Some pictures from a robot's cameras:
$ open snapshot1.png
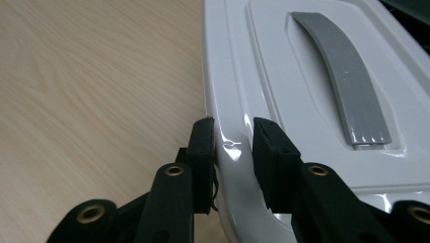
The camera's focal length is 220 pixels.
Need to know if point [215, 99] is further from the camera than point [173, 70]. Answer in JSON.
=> {"result": false}
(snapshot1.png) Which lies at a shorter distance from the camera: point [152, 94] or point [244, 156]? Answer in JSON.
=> {"result": "point [244, 156]"}
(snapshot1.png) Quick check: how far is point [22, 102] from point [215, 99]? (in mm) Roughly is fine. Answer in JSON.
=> {"result_mm": 244}
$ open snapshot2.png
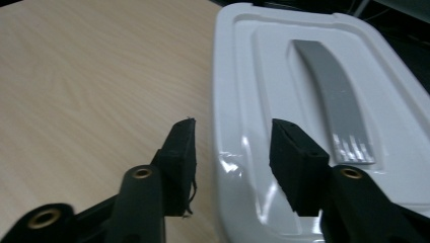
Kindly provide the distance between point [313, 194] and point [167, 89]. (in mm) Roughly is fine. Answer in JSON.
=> {"result_mm": 281}
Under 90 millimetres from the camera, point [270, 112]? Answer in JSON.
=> {"result": false}
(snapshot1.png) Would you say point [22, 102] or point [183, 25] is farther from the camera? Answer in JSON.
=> {"result": "point [183, 25]"}
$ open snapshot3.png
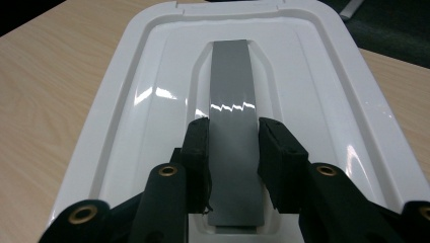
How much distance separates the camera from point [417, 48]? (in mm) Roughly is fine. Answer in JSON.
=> {"result_mm": 1220}
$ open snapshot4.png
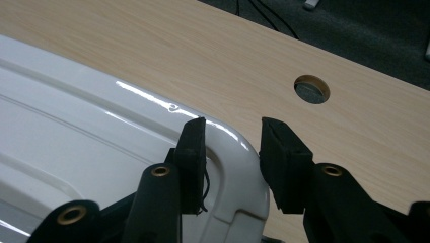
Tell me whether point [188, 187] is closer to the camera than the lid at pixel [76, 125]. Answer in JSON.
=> {"result": true}
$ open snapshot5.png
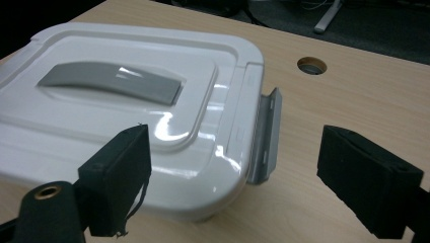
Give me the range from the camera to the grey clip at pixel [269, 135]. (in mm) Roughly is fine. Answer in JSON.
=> {"result_mm": 164}
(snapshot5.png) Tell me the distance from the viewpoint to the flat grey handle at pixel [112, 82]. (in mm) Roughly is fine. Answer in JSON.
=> {"result_mm": 175}
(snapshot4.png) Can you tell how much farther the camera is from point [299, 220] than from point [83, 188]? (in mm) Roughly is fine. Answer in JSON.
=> {"result_mm": 106}
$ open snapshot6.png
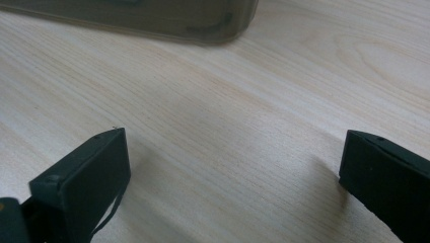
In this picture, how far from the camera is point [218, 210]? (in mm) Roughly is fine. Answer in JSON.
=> {"result_mm": 91}
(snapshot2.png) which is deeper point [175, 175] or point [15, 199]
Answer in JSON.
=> {"result": "point [15, 199]"}
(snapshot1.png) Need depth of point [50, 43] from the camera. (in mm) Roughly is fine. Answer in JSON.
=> {"result_mm": 294}
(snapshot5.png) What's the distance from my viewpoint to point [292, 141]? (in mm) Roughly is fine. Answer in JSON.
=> {"result_mm": 293}
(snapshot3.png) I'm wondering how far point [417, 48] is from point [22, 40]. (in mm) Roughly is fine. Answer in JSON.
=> {"result_mm": 1716}
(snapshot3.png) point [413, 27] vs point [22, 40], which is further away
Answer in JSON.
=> {"result": "point [413, 27]"}
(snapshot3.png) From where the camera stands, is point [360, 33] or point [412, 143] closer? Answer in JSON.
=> {"result": "point [412, 143]"}
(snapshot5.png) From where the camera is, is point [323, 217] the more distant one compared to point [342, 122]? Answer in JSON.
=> {"result": false}
